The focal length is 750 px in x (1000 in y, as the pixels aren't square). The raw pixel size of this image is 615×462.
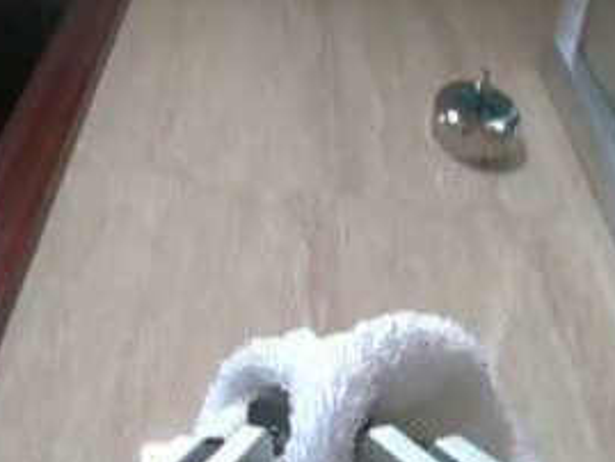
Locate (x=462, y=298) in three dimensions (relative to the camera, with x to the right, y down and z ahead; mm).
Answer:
(122, 39, 606)

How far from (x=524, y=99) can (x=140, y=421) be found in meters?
0.533

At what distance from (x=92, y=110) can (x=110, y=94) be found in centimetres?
2.8

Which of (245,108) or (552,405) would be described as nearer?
(552,405)

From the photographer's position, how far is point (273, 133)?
74.4cm

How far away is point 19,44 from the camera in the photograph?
0.908 meters

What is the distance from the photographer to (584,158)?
29.67 inches

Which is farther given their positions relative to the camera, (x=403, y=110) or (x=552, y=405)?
(x=403, y=110)

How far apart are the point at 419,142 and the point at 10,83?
524mm

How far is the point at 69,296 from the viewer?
566mm

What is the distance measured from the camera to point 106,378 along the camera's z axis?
1.699 feet

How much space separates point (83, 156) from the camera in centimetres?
68.9

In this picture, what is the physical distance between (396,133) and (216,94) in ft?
0.629

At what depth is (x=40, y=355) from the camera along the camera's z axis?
1.719ft

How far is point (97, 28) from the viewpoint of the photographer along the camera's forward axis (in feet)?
2.737

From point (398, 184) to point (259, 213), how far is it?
0.140 meters

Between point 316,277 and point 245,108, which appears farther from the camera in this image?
point 245,108

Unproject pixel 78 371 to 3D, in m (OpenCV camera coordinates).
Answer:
(-0.162, 0.074, 0.519)

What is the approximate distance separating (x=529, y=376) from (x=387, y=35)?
452 millimetres

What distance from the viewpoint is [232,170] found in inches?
27.44

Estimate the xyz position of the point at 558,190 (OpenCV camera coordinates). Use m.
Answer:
(0.237, -0.030, 0.724)
